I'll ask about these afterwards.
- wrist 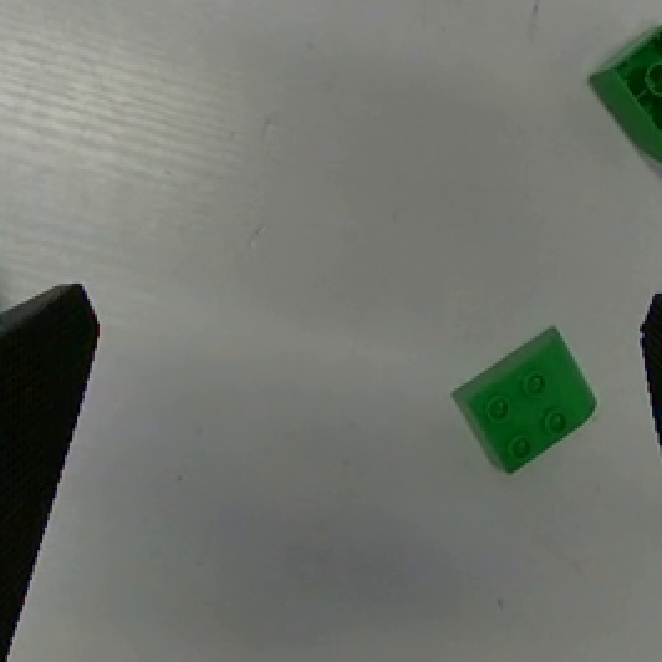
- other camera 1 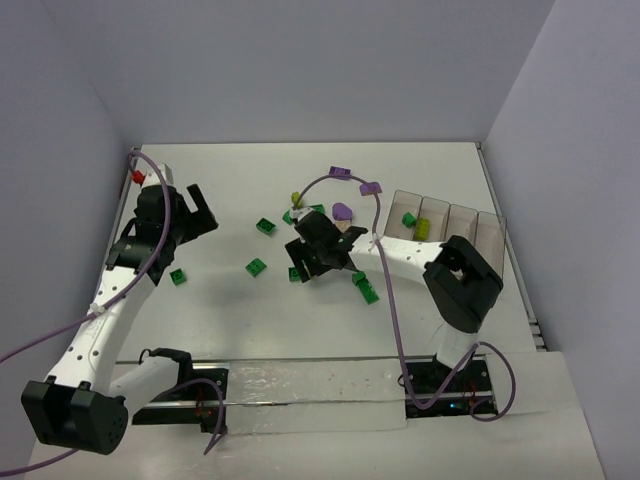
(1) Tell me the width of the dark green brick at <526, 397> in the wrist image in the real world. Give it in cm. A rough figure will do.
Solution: 5
